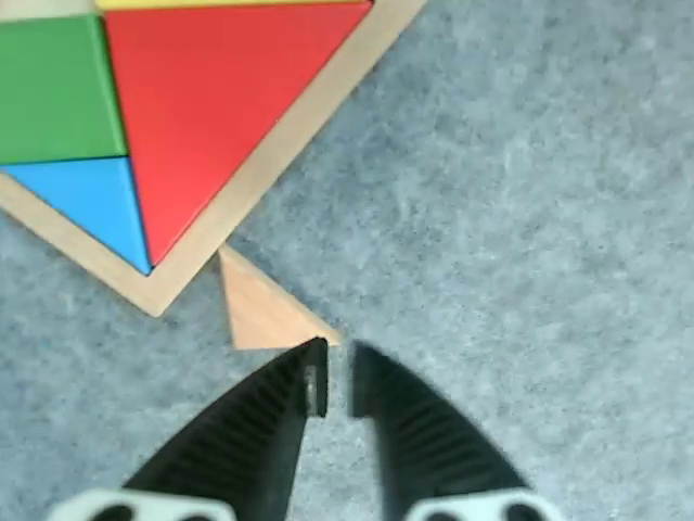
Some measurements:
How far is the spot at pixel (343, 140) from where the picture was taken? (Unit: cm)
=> Roughly 14.4 centimetres.
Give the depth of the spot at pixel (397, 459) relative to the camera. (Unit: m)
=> Estimated at 0.087 metres.
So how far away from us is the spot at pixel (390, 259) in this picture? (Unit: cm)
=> The spot at pixel (390, 259) sits about 15.6 centimetres away.
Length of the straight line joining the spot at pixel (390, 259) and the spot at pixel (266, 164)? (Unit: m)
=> They're about 0.049 metres apart.
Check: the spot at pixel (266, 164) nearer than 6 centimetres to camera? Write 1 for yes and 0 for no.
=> 0
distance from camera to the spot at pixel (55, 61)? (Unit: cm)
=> About 12.4 centimetres from the camera.
